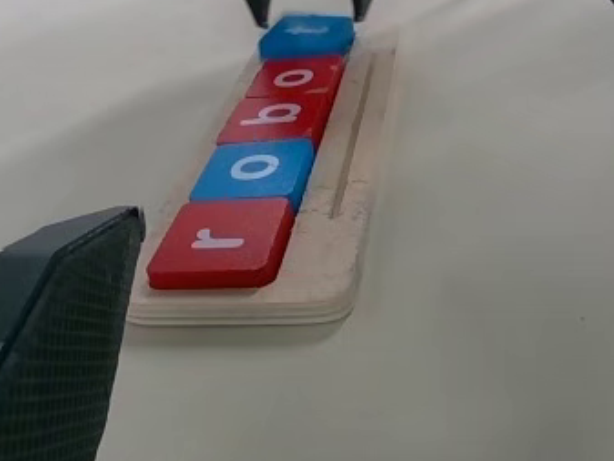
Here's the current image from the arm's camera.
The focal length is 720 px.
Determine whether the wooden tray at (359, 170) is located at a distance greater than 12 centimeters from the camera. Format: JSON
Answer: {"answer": true}
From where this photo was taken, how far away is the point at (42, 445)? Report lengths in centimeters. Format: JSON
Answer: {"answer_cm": 7.1}
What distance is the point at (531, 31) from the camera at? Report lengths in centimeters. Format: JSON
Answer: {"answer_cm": 27.5}
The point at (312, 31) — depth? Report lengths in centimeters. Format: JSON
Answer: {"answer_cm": 28.1}
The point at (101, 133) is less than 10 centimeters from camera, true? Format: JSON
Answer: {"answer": false}
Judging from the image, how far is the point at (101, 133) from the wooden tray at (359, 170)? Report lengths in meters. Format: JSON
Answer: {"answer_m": 0.118}
